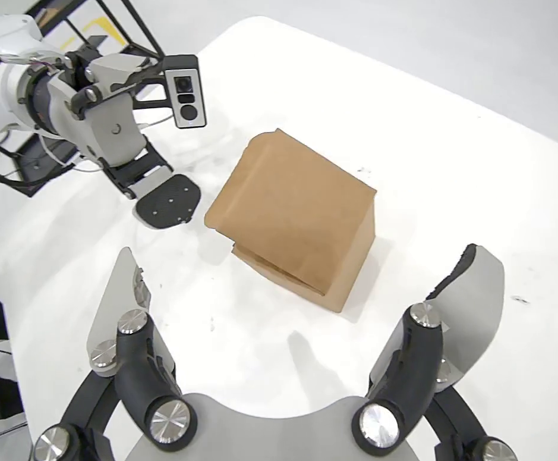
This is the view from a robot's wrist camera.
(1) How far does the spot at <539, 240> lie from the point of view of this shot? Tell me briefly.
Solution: 22.2 cm.
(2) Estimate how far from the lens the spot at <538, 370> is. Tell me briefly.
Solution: Looks like 18.9 cm.
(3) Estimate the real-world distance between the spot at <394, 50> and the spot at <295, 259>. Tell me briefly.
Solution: 135.7 cm
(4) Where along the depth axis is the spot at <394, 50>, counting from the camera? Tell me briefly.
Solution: About 118.2 cm.
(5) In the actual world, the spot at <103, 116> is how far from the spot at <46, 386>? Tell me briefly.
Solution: Looks like 31.1 cm.
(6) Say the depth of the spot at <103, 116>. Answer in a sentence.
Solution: I'd estimate 21.8 cm.
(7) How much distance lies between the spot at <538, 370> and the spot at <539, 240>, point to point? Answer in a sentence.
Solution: I'd say 10.2 cm.
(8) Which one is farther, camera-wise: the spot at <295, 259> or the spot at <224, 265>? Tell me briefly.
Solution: The spot at <224, 265>, by depth.
